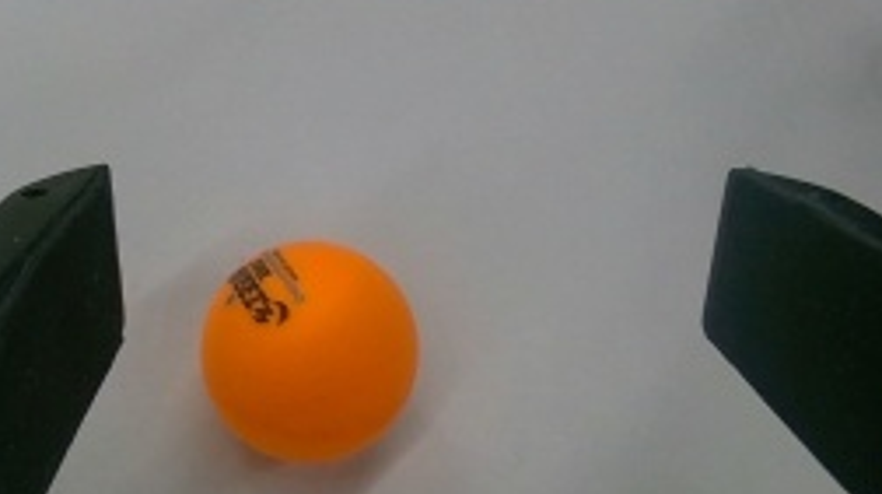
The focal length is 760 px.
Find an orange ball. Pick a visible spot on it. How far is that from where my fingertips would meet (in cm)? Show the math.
Where the fingertips would meet: at (404, 213), depth ~ 11.2 cm
Orange ball: at (306, 348), depth ~ 12.5 cm
Ahead = object depth - fingertip depth = 12.5 - 11.2 = 1.3 cm
Right of the fingertips ~ -1.5 cm
Down from the fingertips ~ 2.2 cm
Distance = sqrt(ahead**2 + right**2 + down**2) = sqrt(1.3**2 + (-1.5)**2 + 2.2**2) = 3.0 cm
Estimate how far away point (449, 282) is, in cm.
17.9
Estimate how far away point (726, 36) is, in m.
0.246
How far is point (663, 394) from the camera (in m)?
0.173
